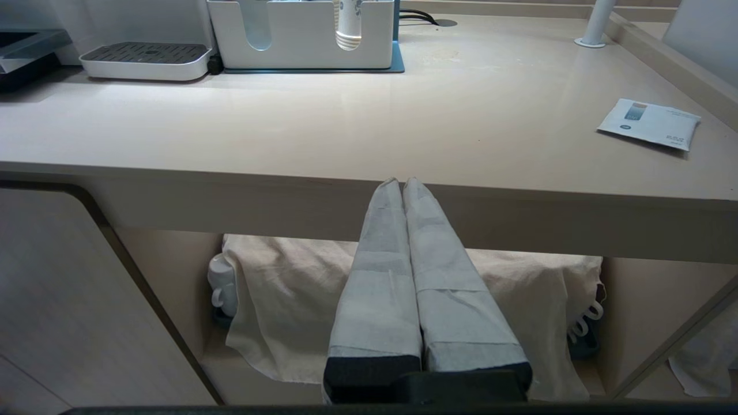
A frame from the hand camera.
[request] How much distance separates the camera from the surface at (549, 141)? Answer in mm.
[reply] 454
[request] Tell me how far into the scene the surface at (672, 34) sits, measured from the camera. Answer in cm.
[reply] 65.2
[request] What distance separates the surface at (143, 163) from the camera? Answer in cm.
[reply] 40.8
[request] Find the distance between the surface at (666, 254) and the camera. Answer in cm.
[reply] 43.8
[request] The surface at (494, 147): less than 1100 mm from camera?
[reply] yes
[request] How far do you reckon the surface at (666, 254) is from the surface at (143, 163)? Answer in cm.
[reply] 61.0
